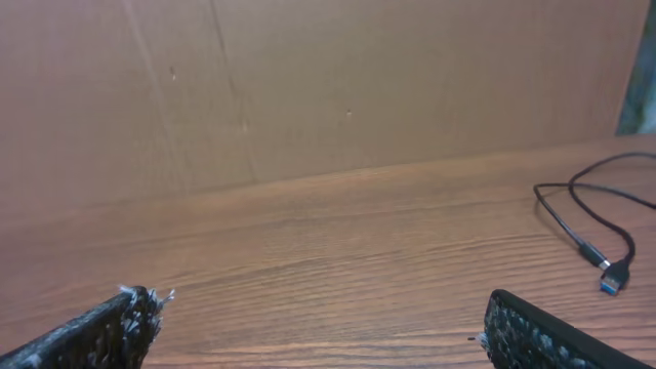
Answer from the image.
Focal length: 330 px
Is the brown cardboard wall at [306, 83] or is the blue-tipped plug at [613, 276] the farther one from the camera?
Answer:
brown cardboard wall
Give me the direct distance from the surface at [322, 38] to the brown cardboard wall at [306, 83]. (in centimetres)
Answer:
7.7
Calculate the distance from the surface at [537, 293] to the blue-tipped plug at [613, 276]. (in centimetres)
Answer:
6.8
Which has the larger depth value, the surface at [601, 129] or the surface at [537, 293]?
Answer:
surface at [601, 129]
Is distance camera to the surface at [322, 38] smaller than 24 cm? Return a boolean.
Answer:
false
